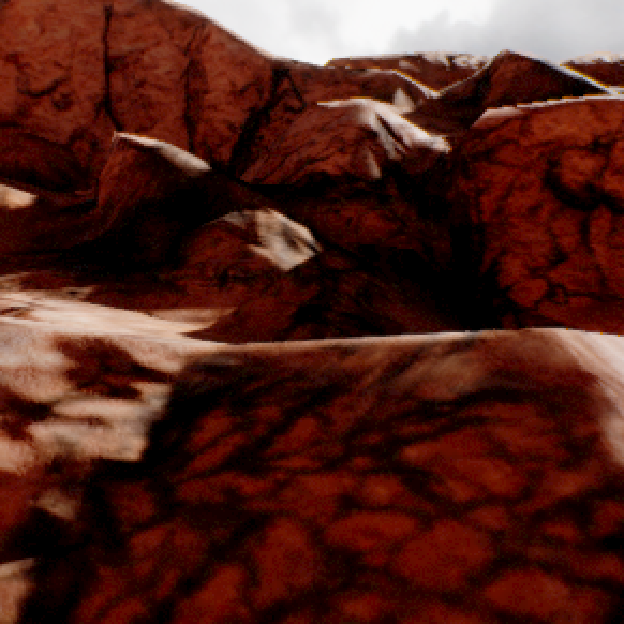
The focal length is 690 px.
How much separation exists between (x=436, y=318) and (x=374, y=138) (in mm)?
5920

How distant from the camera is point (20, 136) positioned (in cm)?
2447

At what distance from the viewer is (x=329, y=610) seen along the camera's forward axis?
3.40m

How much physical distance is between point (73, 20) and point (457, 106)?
1543cm

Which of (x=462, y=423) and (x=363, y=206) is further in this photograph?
(x=363, y=206)

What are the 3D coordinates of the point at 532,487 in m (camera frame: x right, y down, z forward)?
(1.11, 0.89, 3.78)

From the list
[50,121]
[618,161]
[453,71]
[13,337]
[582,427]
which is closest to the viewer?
[582,427]

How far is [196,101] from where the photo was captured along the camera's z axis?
950 inches

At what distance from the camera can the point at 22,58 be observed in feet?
83.1

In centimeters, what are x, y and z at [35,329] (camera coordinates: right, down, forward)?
(-232, 14, 550)

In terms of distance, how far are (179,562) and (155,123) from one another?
22.9 metres

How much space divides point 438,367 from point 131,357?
2418 millimetres

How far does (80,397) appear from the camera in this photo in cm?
492

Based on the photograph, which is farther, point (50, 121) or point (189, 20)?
point (189, 20)

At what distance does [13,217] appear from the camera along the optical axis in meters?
15.5

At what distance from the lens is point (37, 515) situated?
4.03 metres

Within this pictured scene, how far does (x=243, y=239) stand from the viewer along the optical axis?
12.7m

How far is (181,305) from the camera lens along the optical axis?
36.4 feet

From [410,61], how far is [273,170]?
724 inches

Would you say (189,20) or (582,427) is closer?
(582,427)

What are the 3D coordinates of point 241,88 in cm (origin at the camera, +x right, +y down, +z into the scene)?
(-257, -794, 2383)

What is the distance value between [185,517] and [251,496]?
0.41 metres

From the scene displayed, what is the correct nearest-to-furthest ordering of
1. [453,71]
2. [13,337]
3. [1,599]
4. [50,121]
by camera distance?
[1,599] → [13,337] → [50,121] → [453,71]
